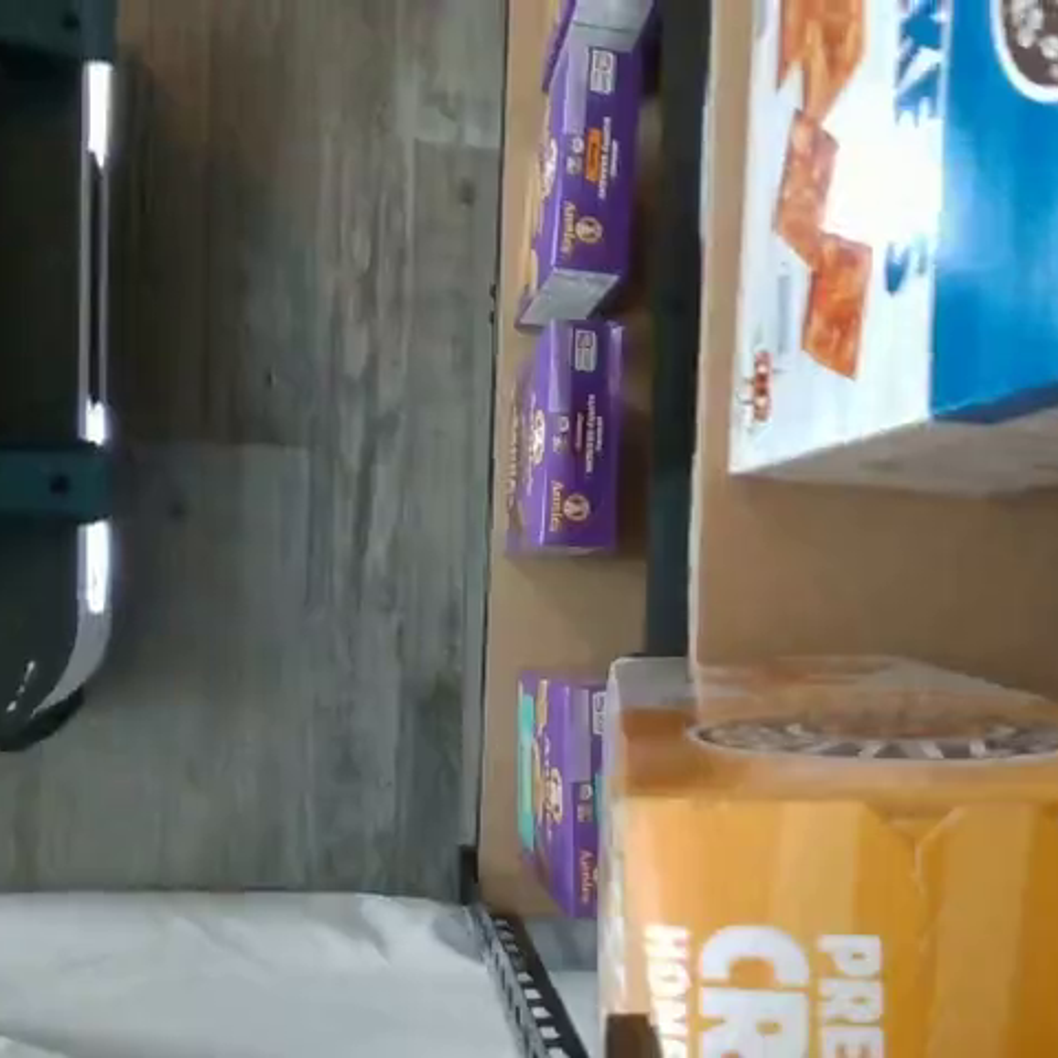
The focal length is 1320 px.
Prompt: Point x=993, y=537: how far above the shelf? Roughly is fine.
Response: Its height is 0.00 m.

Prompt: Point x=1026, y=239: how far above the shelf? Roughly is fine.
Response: It's 0.16 m up.

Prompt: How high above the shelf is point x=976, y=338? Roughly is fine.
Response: Its height is 0.15 m.

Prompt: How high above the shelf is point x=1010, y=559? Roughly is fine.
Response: Its height is 0.00 m.

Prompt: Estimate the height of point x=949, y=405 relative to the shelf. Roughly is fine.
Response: It's 0.14 m up.

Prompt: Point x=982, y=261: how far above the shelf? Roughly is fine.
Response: Its height is 0.15 m.

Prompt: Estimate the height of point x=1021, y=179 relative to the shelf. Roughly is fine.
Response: It's 0.16 m up.

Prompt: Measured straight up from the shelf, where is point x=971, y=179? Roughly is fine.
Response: Its height is 0.15 m.

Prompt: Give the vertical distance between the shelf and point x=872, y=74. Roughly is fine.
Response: It's 0.10 m up.

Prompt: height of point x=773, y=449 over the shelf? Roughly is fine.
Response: Its height is 0.04 m.

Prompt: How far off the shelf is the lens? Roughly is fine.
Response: The camera is at 0.35 m.

